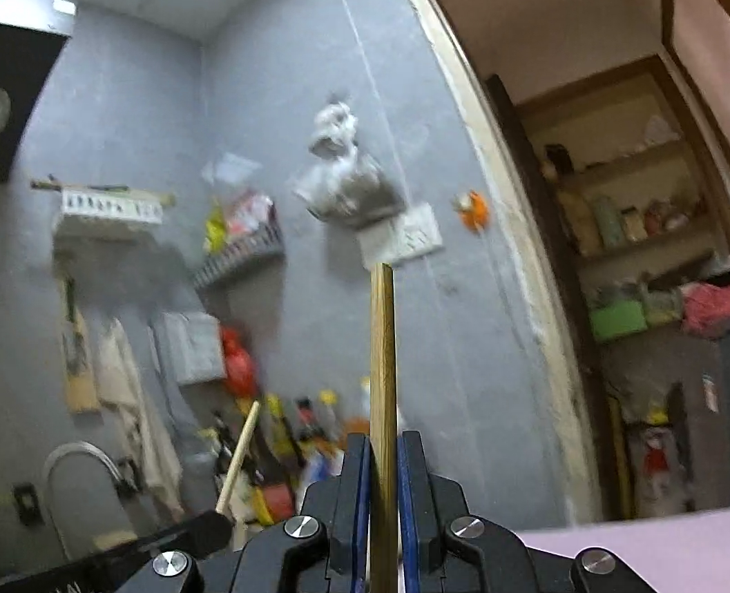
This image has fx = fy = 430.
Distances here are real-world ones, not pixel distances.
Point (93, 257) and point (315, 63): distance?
About 28.5 in.
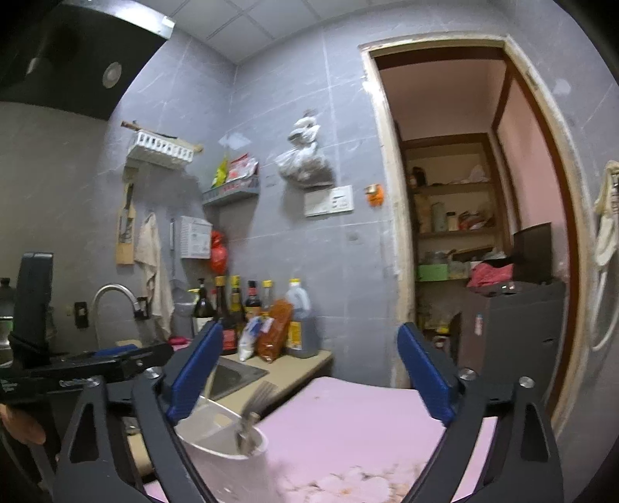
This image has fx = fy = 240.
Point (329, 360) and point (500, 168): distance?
About 75.2 in.
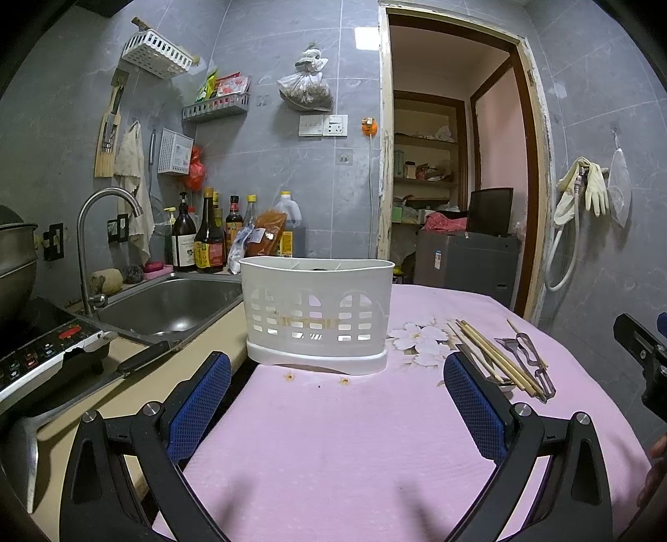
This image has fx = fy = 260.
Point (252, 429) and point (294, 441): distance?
About 1.6 in.
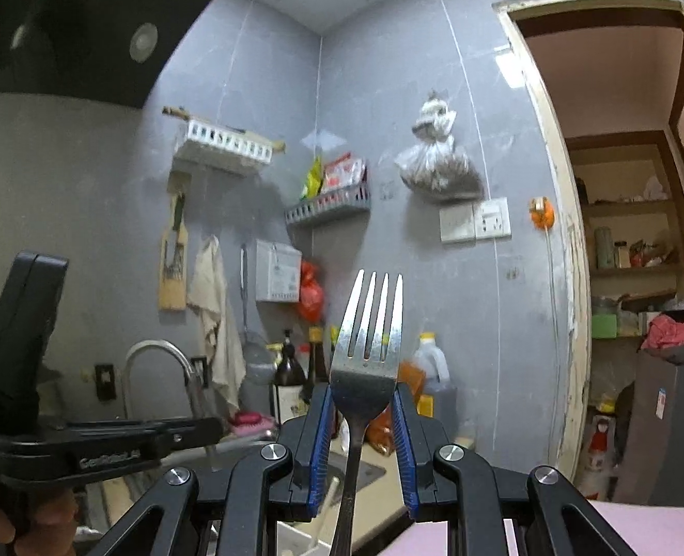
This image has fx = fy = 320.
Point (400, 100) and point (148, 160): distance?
About 28.6 in.
